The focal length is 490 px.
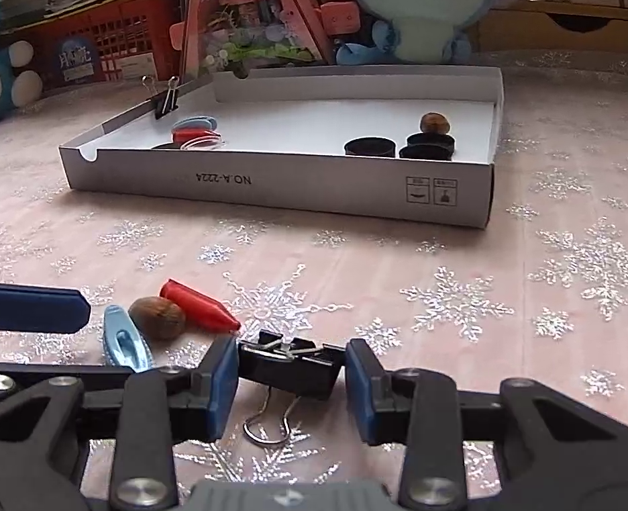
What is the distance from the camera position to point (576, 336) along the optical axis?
0.178m

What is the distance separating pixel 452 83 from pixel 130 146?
0.943 ft

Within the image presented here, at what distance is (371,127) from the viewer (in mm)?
383

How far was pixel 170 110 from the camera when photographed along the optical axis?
448mm

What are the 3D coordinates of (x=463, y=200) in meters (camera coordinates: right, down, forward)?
(0.075, -0.027, 0.240)

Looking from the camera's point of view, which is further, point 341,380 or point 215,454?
point 341,380

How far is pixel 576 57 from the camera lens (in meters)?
0.455

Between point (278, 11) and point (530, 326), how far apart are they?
0.415 m

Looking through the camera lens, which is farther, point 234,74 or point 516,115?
point 234,74

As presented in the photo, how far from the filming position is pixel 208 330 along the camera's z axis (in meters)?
0.204

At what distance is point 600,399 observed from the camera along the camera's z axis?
0.490ft

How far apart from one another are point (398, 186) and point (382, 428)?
16.7 cm

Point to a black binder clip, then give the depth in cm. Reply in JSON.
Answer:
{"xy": [291, 364], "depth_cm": 15.3}

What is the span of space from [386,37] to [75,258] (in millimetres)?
335

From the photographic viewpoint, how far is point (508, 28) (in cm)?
47.8

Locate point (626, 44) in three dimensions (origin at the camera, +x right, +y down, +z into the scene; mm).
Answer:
(348, -224, 435)

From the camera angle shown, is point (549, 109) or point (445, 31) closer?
point (549, 109)

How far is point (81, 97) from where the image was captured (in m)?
0.628
